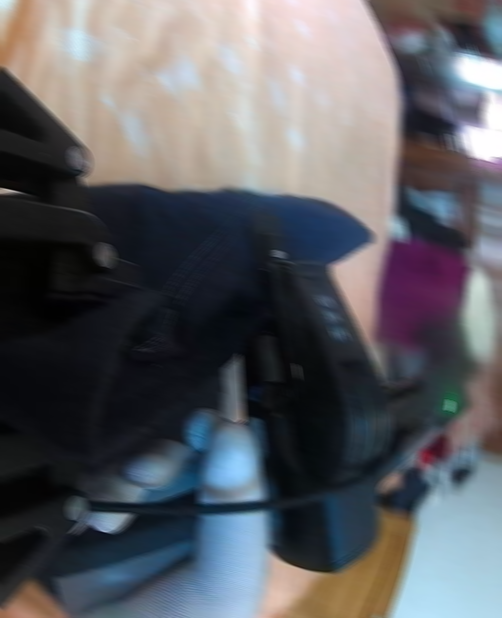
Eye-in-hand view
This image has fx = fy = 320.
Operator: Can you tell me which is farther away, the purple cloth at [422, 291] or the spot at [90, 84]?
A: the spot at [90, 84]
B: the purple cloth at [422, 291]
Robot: B
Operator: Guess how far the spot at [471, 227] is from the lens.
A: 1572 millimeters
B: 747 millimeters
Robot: A
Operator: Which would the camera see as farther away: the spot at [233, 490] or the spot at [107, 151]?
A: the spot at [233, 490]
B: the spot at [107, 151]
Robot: B
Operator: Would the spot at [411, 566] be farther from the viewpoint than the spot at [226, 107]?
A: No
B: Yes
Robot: B
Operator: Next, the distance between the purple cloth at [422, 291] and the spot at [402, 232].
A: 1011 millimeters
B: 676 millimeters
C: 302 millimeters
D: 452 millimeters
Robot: C
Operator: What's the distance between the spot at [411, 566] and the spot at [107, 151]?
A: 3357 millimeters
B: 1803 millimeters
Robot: B
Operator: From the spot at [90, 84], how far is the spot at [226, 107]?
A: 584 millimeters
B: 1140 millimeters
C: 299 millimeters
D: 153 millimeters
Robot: D
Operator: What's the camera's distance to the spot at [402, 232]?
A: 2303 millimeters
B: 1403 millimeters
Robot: B
